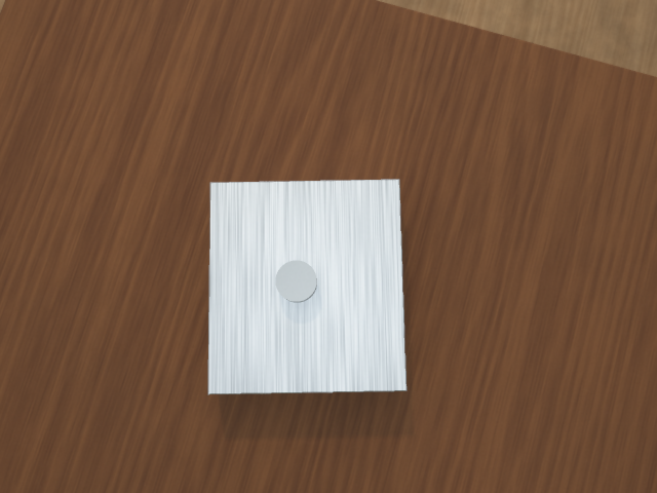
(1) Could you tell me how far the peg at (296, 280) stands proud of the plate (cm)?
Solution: 1 centimeter
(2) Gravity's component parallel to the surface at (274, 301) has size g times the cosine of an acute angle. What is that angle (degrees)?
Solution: 90 degrees
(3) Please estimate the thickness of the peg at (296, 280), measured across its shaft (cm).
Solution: 2 centimeters
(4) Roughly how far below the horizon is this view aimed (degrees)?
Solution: 82 degrees
